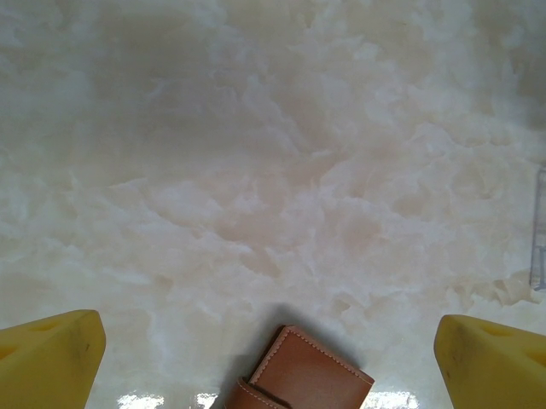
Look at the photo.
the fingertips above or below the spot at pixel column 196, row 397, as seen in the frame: above
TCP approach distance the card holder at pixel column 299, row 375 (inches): 3
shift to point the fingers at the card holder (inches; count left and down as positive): [-1, 4]
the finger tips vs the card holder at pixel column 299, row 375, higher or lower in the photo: higher
